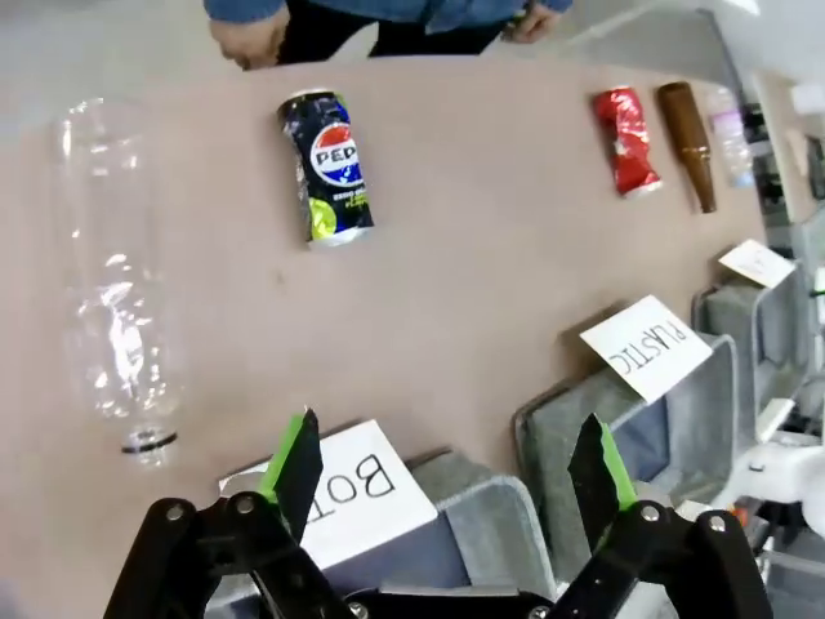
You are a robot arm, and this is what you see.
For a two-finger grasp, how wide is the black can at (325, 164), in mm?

approx. 45 millimeters

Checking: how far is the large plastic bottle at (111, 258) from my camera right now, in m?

approx. 0.287 meters

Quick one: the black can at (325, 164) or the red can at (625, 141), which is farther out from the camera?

the red can

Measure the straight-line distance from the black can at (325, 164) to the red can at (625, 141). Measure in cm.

approx. 35.7 centimeters

